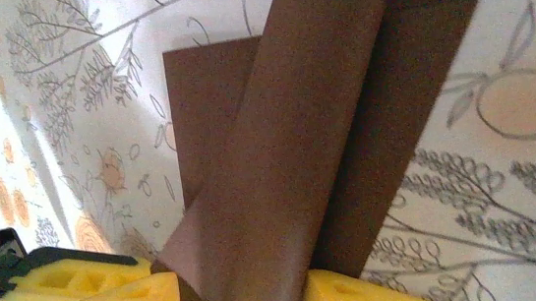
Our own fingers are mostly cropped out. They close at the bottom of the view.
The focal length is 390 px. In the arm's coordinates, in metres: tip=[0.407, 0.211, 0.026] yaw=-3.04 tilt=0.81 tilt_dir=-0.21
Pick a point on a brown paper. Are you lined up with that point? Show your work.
Brown paper: at (241, 245)
Going straight down, the gripper lands at: (246, 287)
Error right in the image ≈ -0.003 m
Error up in the image ≈ 0.009 m
Image right, in the arm's axes = (cos(yaw), sin(yaw)) = (cos(-3.04), sin(-3.04)) = (-0.995, -0.101)
Image up, in the arm's axes = (-sin(yaw), cos(yaw)) = (0.101, -0.995)
Move = error right × image right + error up × image up = -0.003 × (-0.995, -0.101) + 0.009 × (0.101, -0.995) = (0.004, -0.009) m
New position = tip + move = (0.407, 0.211) + (0.004, -0.009) = (0.411, 0.202) m
Distance to move = √(0.004² + (-0.009)²) = 0.010 m
Lined up (within 0.02 m)? 0.010 < 0.02, so yes
